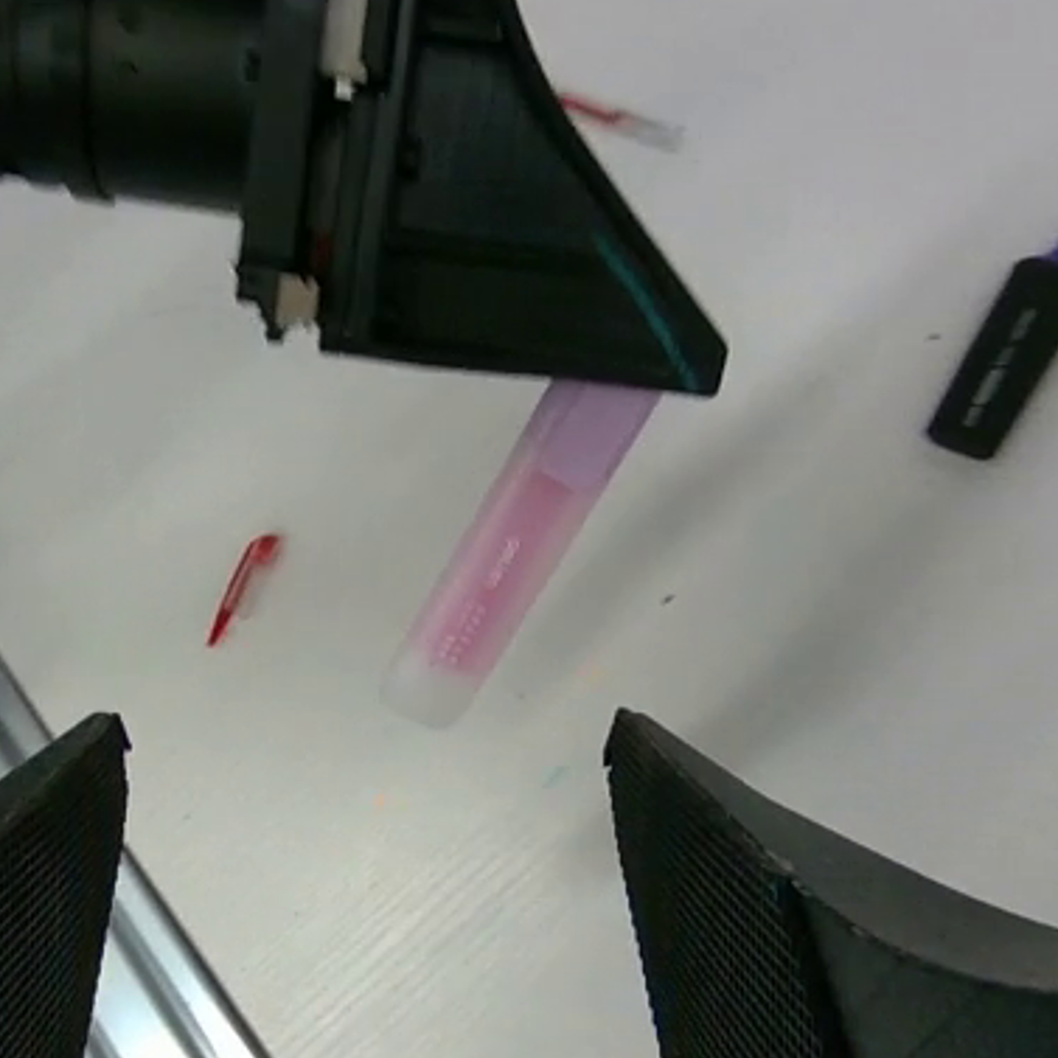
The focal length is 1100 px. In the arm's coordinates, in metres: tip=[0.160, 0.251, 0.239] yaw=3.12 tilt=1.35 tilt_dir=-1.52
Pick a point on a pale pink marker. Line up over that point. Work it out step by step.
Pale pink marker: pixel (582, 430)
Where the gripper would land: (602, 970)
Error right in the image ≈ 0.026 m
Error up in the image ≈ 0.097 m
Image right, in the arm's axes = (cos(yaw), sin(yaw)) = (cos(3.12), sin(3.12)) = (-1.000, 0.022)
Image up, in the arm's axes = (-sin(yaw), cos(yaw)) = (-0.022, -1.000)
Move = error right · image right + error up · image up = 0.026 · (-1.000, 0.022) + 0.097 · (-0.022, -1.000) = (-0.028, -0.096) m
Target = tip + move = (0.160, 0.251) + (-0.028, -0.096) = (0.132, 0.155) m
Length of the move = √((-0.028)² + (-0.096)²) = 0.100 m
Already lined up (within 0.02 m)? 0.100 ≥ 0.02, so no
